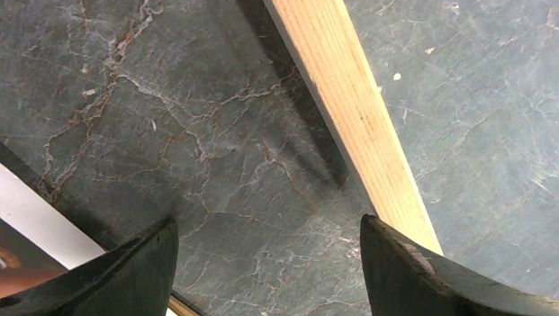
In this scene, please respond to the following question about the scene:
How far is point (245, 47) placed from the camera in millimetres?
124

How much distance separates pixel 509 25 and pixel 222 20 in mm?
99

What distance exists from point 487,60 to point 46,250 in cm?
17.5

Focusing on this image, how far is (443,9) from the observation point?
5.14 inches

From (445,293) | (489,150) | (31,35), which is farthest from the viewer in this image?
(489,150)

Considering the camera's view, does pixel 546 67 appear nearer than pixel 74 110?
No

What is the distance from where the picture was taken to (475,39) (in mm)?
138

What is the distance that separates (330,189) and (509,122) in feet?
0.25

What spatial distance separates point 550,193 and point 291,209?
0.12m

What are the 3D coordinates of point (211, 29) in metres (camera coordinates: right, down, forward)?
(-0.021, -0.039, 0.120)

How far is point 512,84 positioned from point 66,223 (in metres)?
0.17

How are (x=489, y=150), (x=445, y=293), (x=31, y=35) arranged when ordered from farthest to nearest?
(x=489, y=150), (x=31, y=35), (x=445, y=293)

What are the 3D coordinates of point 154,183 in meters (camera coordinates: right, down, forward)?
(-0.045, 0.009, 0.140)

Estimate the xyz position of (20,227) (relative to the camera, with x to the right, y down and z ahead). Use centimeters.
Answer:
(-9.1, 2.4, 13.2)

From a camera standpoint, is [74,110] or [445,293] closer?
[445,293]

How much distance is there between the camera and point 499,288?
0.266 feet

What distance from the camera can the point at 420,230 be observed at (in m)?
0.16

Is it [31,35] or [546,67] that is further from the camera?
[546,67]

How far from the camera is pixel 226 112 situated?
133 millimetres

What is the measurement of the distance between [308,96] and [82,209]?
9.1cm

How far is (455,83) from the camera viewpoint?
5.69 inches

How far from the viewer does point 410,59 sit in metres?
0.14

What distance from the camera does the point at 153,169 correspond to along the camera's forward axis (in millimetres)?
137
